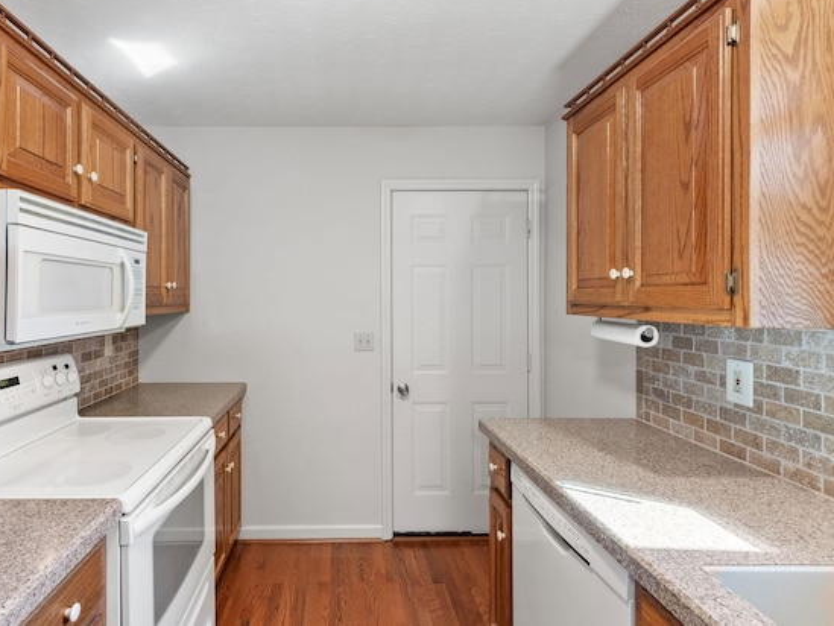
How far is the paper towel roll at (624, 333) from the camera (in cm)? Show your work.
Endpoints: (590, 328), (659, 338)
Real span ≈ 21.6 cm
Apparent span = √((659 - 590)² + (338 - 328)²) = 70 px
Focal length ≈ 530 px
Depth = focal length · real span / apparent span = 530 · 21.6 / 70 = 163.5 cm
